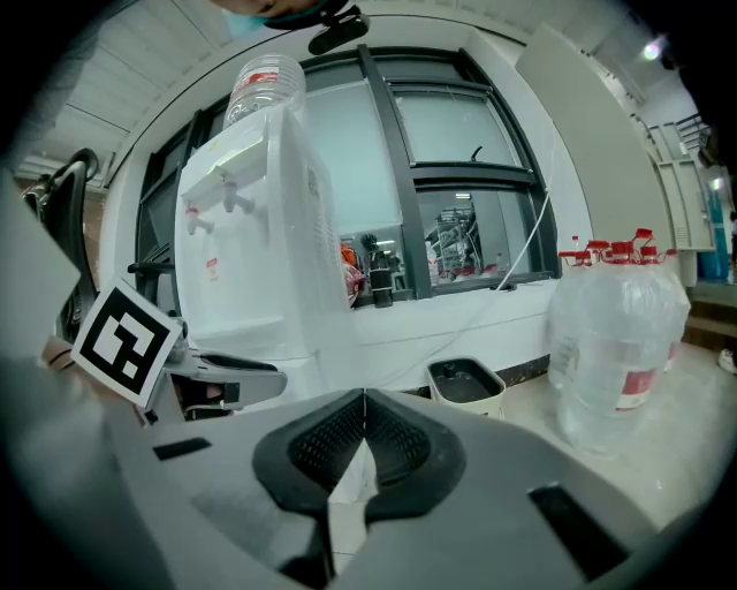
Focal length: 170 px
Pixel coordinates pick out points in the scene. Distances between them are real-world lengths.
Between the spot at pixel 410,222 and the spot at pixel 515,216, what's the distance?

34.5in

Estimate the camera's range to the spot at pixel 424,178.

30.2in

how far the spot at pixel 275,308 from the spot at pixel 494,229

54.0in

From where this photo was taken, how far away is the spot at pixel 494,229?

39.8in

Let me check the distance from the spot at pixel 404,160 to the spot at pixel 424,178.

5.3in

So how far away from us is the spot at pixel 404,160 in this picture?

29.0in

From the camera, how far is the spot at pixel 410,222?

29.9in

